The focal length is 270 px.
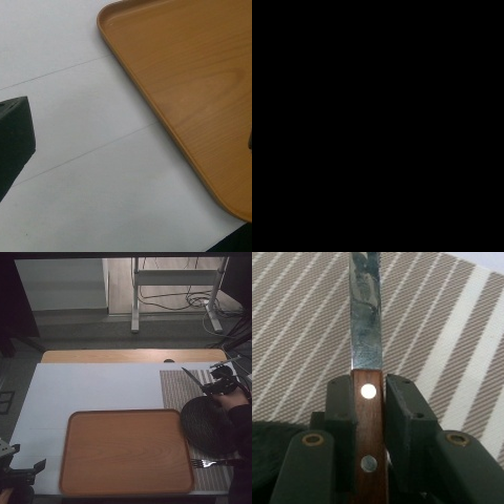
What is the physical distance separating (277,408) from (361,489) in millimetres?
90

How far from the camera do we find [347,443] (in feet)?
0.233

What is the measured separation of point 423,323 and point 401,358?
28 millimetres

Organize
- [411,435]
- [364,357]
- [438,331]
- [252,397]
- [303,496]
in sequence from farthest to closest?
[438,331], [252,397], [364,357], [411,435], [303,496]

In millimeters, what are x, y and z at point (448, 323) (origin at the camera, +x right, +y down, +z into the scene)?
(43, -34, 175)

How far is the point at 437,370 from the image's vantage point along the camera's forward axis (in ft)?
0.538

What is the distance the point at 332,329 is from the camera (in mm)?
169

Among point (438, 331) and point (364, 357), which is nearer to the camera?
point (364, 357)

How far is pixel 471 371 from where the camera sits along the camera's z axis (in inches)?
6.50

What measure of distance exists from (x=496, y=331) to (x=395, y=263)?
0.080m

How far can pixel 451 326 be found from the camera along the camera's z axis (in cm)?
17.4

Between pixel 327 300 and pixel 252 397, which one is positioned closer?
pixel 252 397

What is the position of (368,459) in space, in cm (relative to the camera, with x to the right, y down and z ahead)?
(-0.3, 2.5, 8.2)

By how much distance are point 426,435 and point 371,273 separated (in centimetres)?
6.5

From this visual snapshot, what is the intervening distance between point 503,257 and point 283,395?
17.4cm

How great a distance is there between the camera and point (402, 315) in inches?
6.89

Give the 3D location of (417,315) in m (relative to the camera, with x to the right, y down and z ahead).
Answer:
(0.024, -0.040, 0.176)

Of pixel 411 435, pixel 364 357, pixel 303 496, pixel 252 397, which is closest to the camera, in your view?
pixel 303 496

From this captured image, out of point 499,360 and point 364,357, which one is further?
point 499,360

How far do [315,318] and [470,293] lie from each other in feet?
0.336

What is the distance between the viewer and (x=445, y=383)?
0.162 meters

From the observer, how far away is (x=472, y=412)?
0.516 feet

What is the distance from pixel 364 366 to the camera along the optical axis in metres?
0.093
